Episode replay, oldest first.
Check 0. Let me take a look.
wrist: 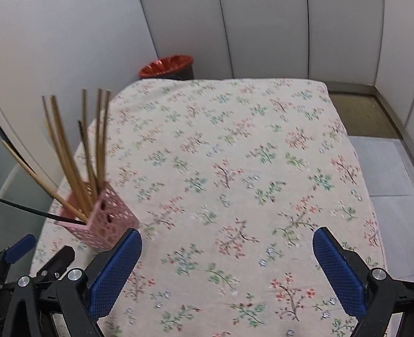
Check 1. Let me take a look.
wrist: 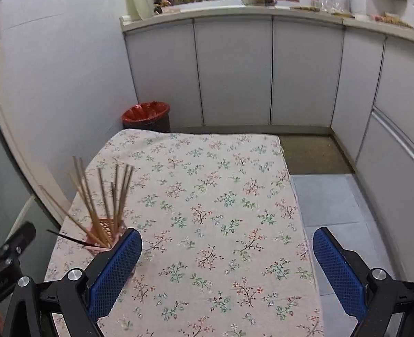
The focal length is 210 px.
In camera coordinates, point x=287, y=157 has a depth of 1086 mm.
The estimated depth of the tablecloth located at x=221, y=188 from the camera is 530 mm.
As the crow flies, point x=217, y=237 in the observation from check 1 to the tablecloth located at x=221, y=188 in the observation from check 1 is 143 mm.
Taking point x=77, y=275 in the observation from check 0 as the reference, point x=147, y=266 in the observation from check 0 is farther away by 193 mm.
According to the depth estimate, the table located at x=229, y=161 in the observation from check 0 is 356 mm from the camera.
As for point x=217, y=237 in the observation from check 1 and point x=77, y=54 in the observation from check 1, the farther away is point x=77, y=54 in the observation from check 1.
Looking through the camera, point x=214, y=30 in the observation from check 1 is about 897 mm away.
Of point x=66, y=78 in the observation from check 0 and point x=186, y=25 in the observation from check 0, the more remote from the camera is point x=186, y=25 in the observation from check 0.
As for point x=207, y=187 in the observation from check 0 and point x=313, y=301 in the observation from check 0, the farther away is point x=207, y=187 in the observation from check 0.
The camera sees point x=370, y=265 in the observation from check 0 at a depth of 178 mm.
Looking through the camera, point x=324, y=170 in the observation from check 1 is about 968 mm away.
